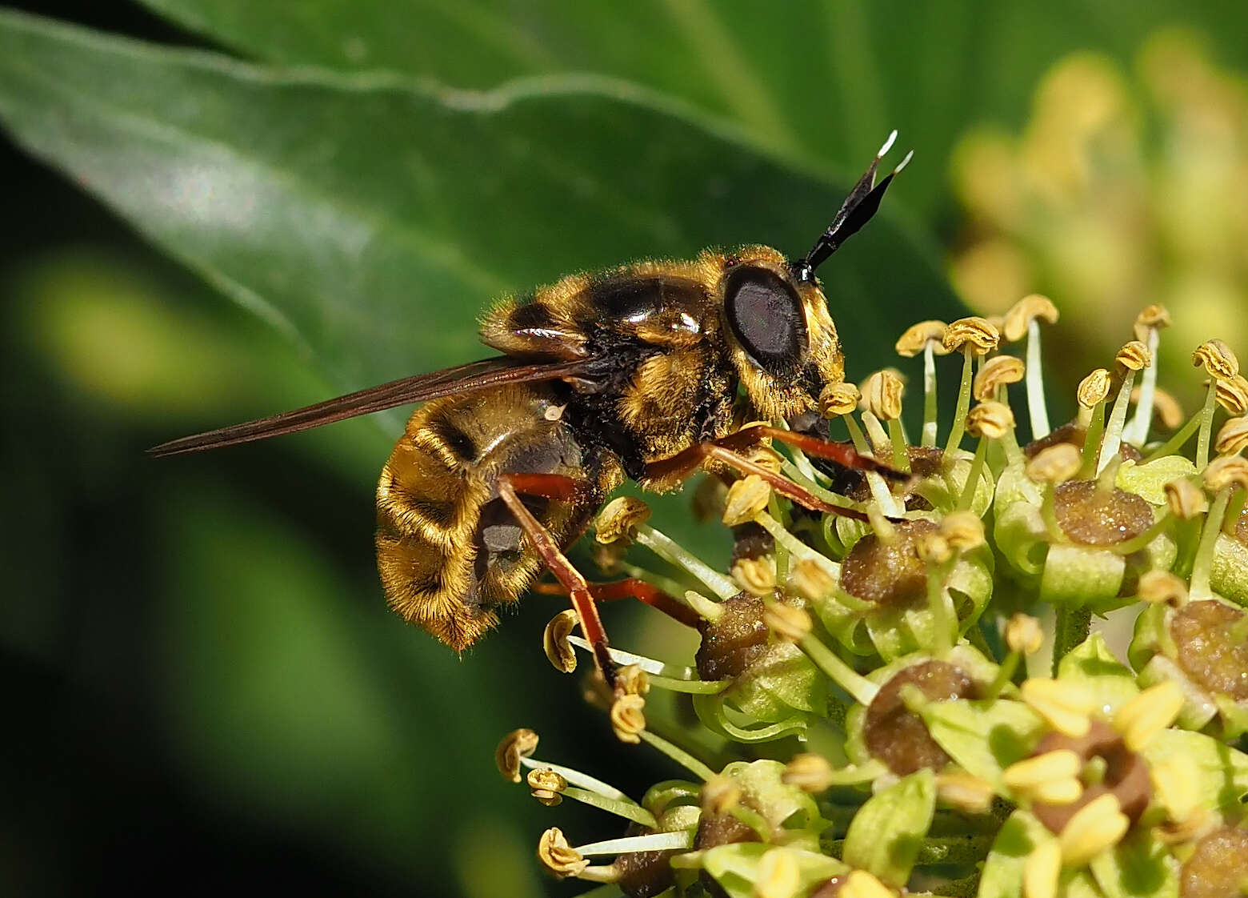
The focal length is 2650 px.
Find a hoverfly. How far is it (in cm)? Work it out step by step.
Position in the image: (588, 418)
Endpoints: (382, 531), (906, 156)
Span in the image = √((906 − 382)² + (531 − 156)²) = 644 px
Actual span ≈ 1.5 cm
Depth = focal length × actual span / span in the image = 2650 × 1.5 / 644 = 6.2 cm
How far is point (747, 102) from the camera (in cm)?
7.5
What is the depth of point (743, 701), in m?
0.056
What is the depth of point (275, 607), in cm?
8.2
